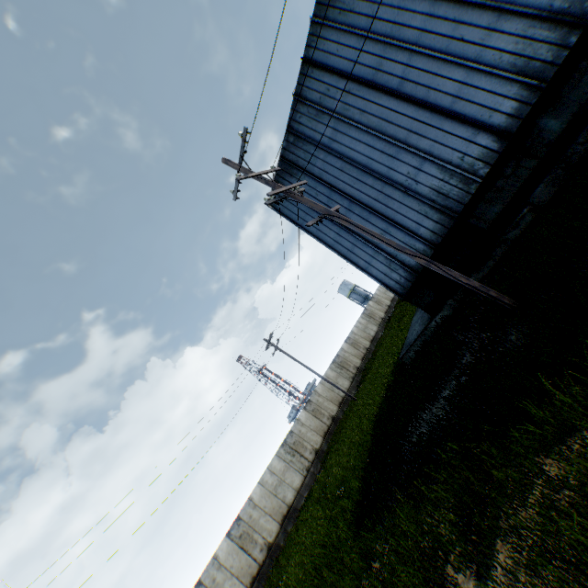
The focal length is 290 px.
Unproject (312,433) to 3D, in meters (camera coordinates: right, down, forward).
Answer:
(1.66, 12.26, 25.91)

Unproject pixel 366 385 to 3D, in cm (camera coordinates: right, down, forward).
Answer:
(583, 739, 2377)

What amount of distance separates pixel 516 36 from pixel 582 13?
143 centimetres

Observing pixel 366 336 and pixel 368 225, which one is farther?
pixel 366 336

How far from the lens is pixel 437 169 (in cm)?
1141

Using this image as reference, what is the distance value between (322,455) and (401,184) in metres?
22.0

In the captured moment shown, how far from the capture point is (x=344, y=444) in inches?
747

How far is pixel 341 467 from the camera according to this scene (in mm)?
14508

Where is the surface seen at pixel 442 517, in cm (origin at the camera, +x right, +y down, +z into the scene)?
(264, 397, 522)

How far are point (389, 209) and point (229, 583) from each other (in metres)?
22.9

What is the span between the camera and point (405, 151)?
1195 centimetres

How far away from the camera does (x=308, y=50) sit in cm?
1327

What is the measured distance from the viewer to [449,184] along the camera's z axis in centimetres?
1131

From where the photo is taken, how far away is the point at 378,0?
10922mm

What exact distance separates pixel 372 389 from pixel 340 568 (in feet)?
39.6

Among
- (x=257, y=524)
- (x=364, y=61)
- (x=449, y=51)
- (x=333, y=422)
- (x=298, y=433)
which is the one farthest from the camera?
(x=333, y=422)

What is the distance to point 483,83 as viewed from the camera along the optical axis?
9734 millimetres

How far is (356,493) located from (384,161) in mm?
13139

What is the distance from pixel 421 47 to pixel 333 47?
12.8ft

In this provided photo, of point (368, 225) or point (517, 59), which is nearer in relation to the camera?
point (517, 59)

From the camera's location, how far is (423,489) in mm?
6094

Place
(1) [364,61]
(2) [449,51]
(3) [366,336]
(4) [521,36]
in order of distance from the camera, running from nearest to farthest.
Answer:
(4) [521,36], (2) [449,51], (1) [364,61], (3) [366,336]

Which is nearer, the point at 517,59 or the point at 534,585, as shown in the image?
the point at 534,585
